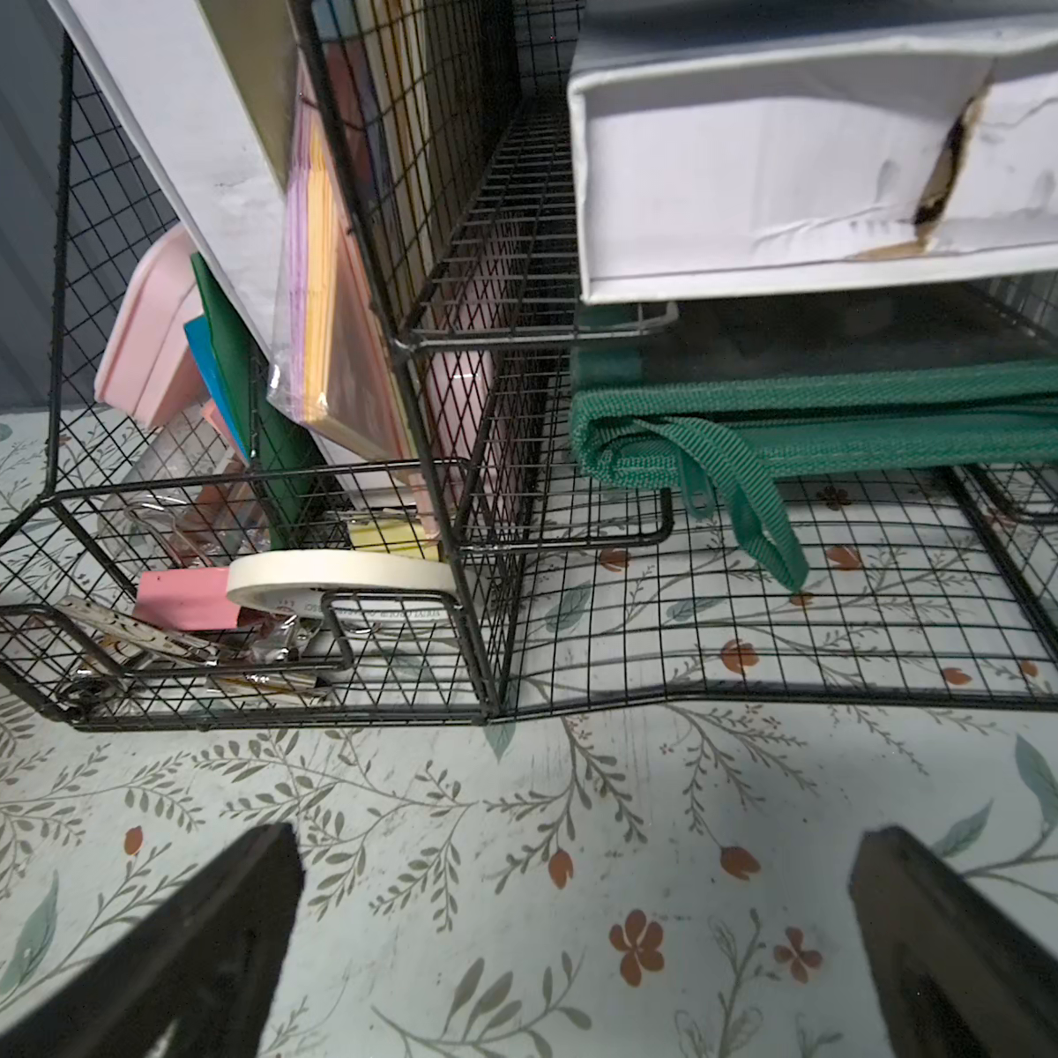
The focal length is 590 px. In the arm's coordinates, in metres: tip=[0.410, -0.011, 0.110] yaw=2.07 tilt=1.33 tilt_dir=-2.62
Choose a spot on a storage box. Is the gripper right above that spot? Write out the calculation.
Storage box: pixel (810, 145)
Going straight down, the gripper lands at: (615, 1028)
Gap right in the picture ~ 0.053 m
Gap up in the picture ~ 0.102 m
Picture right, in the arm's axes = (cos(yaw), sin(yaw)) = (cos(2.07), sin(2.07)) = (-0.479, 0.878)
Picture up, in the arm's axes = (-sin(yaw), cos(yaw)) = (-0.878, -0.479)
Move = gap right * picture right + gap up * picture up = 0.053 * (-0.479, 0.878) + 0.102 * (-0.878, -0.479) = (-0.115, -0.002) m
Target = tip + move = (0.410, -0.011) + (-0.115, -0.002) = (0.295, -0.013) m
Distance to move = sqrt((-0.115)**2 + (-0.002)**2) = 0.115 m
Lined up (within 0.02 m)? 0.115 >= 0.02, so no
